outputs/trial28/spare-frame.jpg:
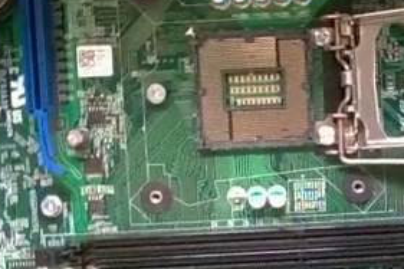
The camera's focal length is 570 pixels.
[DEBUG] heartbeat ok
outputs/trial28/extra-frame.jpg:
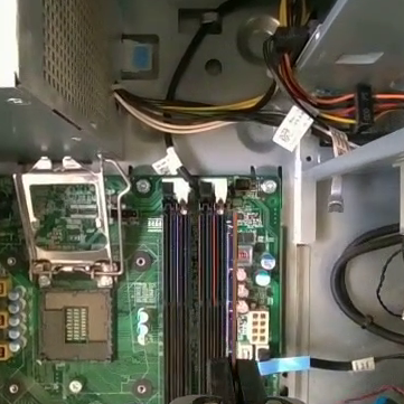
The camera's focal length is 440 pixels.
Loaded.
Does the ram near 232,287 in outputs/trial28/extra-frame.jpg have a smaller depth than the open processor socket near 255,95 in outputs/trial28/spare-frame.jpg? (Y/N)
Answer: N
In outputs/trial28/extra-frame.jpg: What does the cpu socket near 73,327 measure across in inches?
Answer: 1.6 inches
